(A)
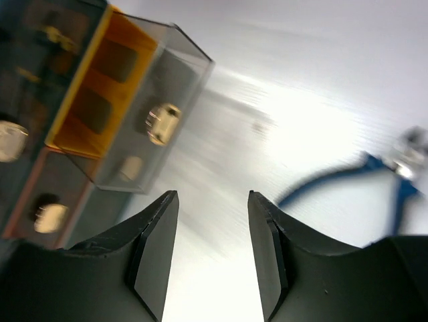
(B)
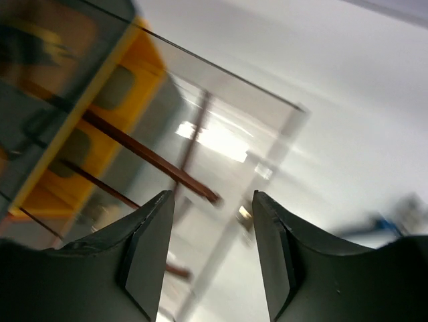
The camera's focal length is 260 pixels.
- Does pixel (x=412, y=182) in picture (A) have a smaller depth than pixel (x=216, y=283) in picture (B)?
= yes
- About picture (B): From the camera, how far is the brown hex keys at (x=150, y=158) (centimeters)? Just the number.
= 22.4
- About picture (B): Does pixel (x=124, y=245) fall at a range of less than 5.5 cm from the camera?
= no
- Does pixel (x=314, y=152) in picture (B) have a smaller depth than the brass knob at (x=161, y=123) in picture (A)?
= no
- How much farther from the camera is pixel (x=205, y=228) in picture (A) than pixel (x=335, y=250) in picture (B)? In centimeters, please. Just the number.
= 27.1
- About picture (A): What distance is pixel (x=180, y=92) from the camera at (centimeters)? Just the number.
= 39.3
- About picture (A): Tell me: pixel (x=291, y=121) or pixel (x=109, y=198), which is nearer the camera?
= pixel (x=291, y=121)
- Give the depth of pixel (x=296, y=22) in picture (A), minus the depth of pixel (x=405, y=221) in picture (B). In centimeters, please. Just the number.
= 5.6
